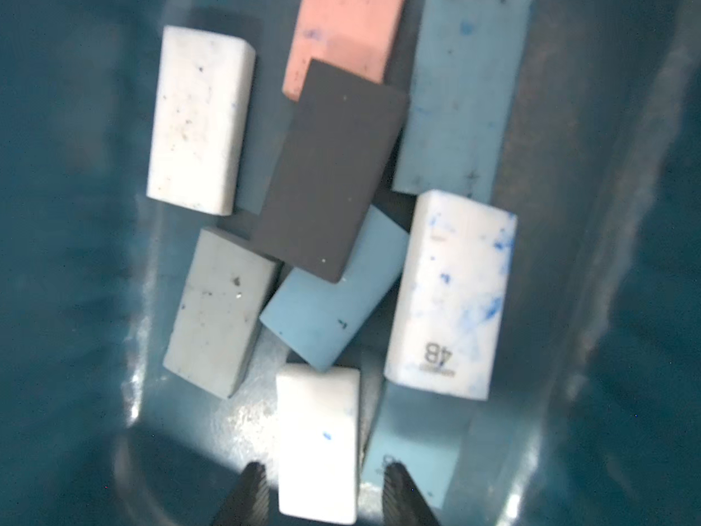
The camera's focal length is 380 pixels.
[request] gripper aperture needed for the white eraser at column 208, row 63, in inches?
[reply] About 1 in.
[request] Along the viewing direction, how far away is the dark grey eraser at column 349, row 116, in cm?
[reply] 9 cm or so.
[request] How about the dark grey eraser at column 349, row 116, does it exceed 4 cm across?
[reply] no
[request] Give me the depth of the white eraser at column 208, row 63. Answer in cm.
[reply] That's 10 cm.
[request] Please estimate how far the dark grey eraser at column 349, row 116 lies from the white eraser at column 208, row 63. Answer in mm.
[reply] Estimated: 43 mm.
